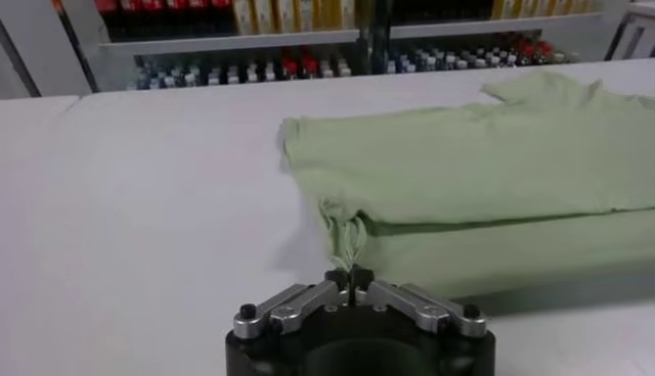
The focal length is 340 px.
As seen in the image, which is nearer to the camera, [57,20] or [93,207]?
[93,207]

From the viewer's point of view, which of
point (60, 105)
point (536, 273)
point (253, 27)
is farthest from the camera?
point (253, 27)

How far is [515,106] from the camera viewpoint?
19.28 inches

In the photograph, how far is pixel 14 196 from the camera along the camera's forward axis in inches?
14.03

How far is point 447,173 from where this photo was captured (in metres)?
0.364

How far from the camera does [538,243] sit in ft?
0.916

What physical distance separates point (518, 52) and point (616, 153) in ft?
4.047

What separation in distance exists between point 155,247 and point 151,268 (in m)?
0.023

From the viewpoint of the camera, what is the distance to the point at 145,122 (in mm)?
485

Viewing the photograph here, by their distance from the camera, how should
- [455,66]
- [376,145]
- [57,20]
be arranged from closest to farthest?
[376,145], [455,66], [57,20]

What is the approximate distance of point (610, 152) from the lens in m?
0.391

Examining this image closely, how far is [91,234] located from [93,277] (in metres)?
0.056

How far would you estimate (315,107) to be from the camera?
51.3cm

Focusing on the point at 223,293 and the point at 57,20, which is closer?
the point at 223,293

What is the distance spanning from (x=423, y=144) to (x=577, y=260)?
0.654 feet

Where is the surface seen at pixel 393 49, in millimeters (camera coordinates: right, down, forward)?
(289, -633, 1480)

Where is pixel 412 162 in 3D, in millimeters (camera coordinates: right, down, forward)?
(96, -34, 379)

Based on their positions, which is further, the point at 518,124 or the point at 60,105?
the point at 60,105

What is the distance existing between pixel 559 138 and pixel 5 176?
2.168 feet

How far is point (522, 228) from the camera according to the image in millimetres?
294

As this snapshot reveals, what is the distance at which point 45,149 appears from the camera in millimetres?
430

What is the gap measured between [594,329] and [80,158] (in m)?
0.539

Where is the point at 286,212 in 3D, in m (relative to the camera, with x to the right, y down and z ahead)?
(-0.041, 0.018, 0.332)
